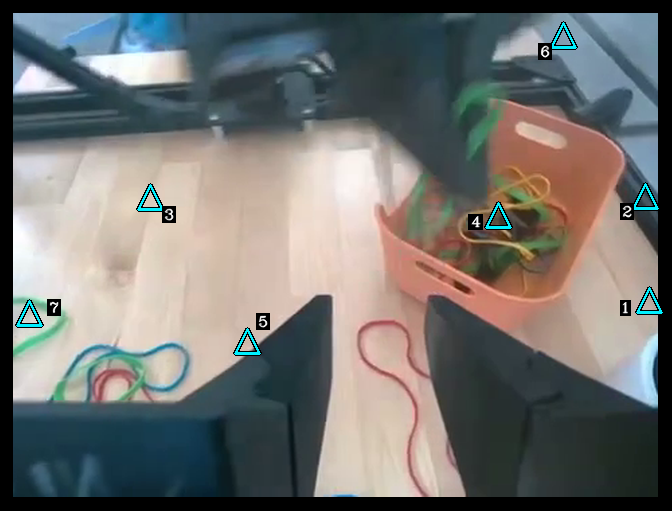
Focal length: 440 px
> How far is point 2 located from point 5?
39.5 cm.
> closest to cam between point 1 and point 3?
Point 1.
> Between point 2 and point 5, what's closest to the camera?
Point 5.
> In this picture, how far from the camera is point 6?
222.8 cm.
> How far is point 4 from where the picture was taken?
39.1 cm.
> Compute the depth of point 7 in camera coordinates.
37.2 cm.
